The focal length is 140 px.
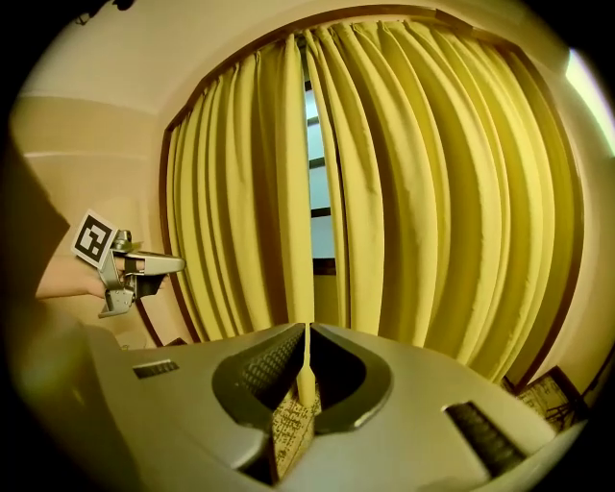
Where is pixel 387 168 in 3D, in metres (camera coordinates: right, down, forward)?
(0.278, -0.279, 0.437)

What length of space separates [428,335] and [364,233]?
552 millimetres

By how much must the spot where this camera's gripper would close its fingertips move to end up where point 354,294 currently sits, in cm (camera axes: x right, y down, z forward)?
(17.4, 12.1, 40.1)

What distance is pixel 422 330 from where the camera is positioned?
43.5 centimetres

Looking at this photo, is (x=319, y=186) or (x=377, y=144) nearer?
(x=377, y=144)

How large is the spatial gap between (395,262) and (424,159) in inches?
14.92

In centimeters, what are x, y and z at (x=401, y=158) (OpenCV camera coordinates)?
(31.7, -30.8, 40.2)

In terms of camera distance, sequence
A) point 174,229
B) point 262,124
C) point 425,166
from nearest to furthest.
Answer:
1. point 425,166
2. point 262,124
3. point 174,229

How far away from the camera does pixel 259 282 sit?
64.4cm

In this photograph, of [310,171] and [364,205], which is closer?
[364,205]

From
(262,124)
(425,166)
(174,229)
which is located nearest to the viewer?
(425,166)

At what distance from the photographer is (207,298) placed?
2.735 ft

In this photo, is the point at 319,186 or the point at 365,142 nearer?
the point at 365,142

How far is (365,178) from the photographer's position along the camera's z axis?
45.4 centimetres

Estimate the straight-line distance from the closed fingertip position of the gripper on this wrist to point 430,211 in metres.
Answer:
0.529

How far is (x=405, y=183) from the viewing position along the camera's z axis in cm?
41.4

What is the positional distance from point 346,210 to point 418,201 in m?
0.250

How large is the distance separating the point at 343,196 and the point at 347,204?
0.036 meters

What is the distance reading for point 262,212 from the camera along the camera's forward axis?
0.619m

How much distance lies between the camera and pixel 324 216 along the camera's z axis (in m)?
0.731

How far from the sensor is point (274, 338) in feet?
0.253

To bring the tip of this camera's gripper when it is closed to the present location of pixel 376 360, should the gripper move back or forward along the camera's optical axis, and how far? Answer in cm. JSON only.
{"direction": "back", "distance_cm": 5.6}

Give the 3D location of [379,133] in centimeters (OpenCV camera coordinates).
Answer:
(25.8, -42.2, 42.0)

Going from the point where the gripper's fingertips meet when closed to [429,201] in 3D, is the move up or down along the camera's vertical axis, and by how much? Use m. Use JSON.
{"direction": "up", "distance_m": 0.207}

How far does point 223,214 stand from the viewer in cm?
69.7

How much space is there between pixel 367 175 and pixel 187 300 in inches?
52.72

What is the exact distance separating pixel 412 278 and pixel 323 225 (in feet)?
1.554
